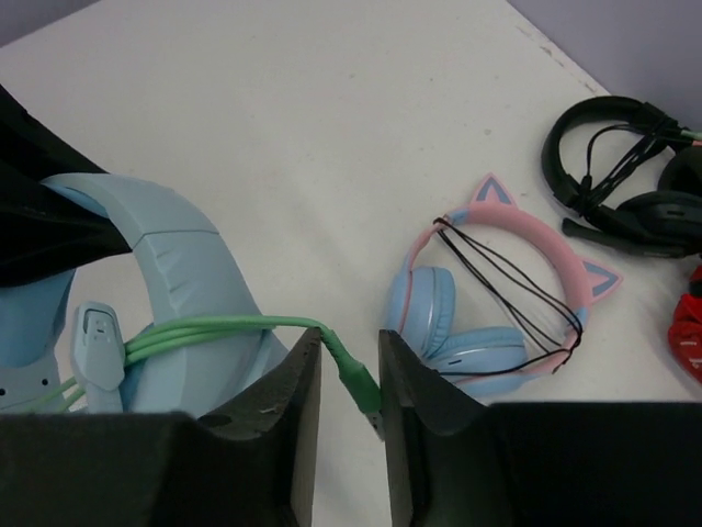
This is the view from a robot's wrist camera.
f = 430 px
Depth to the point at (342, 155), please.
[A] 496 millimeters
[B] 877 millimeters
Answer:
[A] 496 millimeters
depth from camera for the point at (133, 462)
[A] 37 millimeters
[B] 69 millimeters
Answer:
[A] 37 millimeters
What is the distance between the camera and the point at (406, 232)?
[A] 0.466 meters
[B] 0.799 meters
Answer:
[A] 0.466 meters
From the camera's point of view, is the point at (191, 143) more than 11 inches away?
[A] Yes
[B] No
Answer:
[A] Yes
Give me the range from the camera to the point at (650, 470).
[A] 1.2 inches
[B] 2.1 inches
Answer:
[A] 1.2 inches
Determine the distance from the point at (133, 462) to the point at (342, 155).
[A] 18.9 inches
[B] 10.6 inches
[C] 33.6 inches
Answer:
[A] 18.9 inches
